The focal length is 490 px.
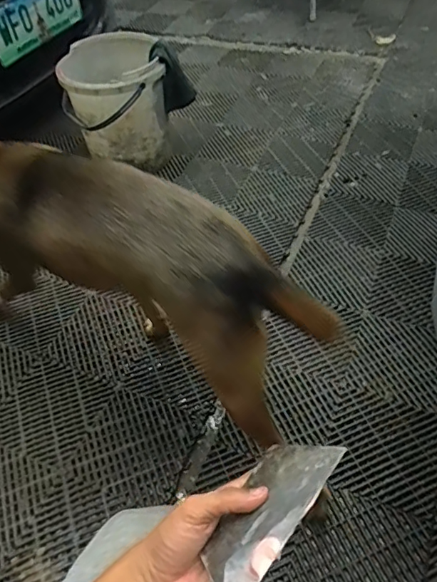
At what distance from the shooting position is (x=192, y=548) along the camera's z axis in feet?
1.346

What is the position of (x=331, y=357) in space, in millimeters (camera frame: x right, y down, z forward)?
(238, 139, 1024)

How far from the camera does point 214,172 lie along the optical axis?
1461 mm

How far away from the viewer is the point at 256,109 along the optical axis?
1714 millimetres

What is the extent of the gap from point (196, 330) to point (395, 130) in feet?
4.114

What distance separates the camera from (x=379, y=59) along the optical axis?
6.287 ft

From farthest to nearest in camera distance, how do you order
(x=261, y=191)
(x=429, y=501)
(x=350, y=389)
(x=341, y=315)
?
(x=261, y=191)
(x=341, y=315)
(x=350, y=389)
(x=429, y=501)

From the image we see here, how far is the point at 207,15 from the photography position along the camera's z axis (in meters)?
2.350

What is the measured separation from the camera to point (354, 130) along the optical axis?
1604mm

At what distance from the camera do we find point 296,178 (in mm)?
1447

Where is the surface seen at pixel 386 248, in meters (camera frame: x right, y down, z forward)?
(0.418, -0.105, 1.217)

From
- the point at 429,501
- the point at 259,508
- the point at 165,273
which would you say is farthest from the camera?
the point at 429,501

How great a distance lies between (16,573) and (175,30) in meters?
2.227

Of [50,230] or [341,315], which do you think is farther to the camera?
[341,315]

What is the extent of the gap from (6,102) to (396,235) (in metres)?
1.173

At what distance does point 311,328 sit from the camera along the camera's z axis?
1.412 feet

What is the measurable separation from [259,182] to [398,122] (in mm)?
550

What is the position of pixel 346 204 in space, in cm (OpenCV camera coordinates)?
(35.2, -23.8, 135.0)

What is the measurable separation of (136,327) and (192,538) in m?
0.746

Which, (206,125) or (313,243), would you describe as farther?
(206,125)

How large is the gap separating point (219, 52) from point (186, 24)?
0.352m

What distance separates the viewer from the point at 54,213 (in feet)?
2.083

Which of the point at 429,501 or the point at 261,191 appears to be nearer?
the point at 429,501
